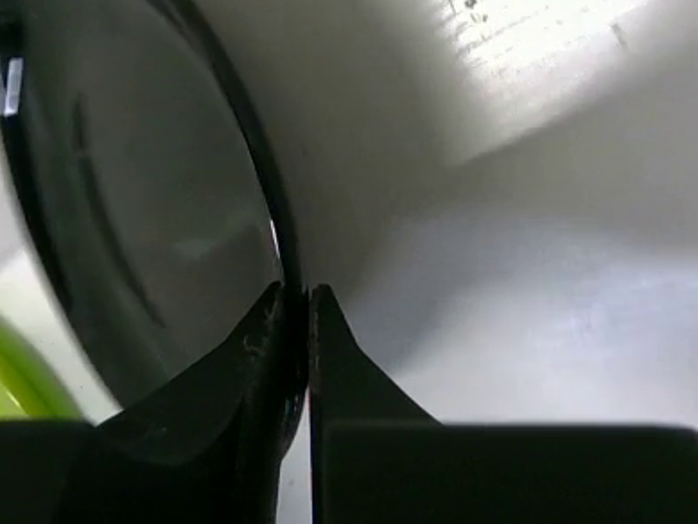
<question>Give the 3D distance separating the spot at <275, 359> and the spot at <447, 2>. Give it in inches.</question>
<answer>Roughly 2.8 in</answer>
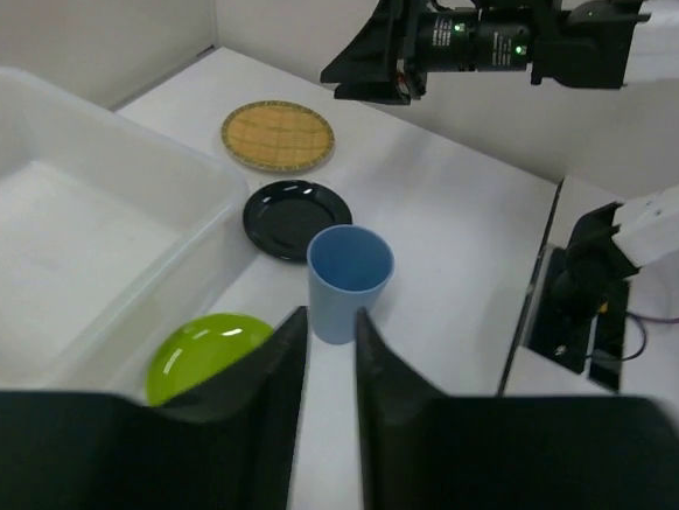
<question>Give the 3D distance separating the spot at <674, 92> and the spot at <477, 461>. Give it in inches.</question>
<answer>Roughly 31.9 in</answer>
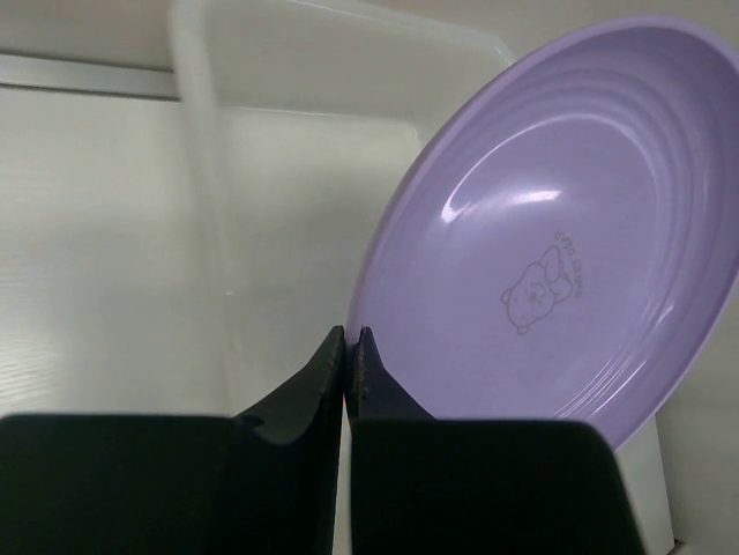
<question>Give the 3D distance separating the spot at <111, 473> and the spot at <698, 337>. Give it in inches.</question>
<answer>Roughly 10.2 in</answer>
